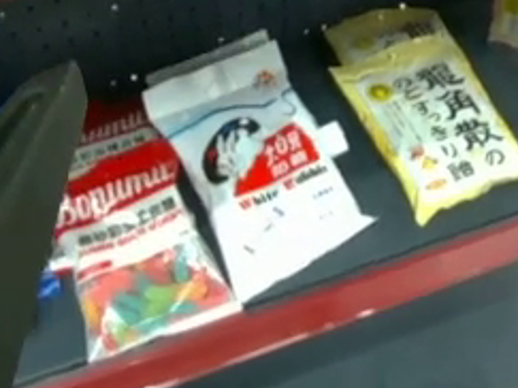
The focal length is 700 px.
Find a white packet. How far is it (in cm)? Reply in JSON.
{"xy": [229, 111], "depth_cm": 65.8}
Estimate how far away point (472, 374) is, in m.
0.94
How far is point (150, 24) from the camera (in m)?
0.70
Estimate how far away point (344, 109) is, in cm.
71.2
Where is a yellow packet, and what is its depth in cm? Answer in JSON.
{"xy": [446, 141], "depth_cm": 66.5}
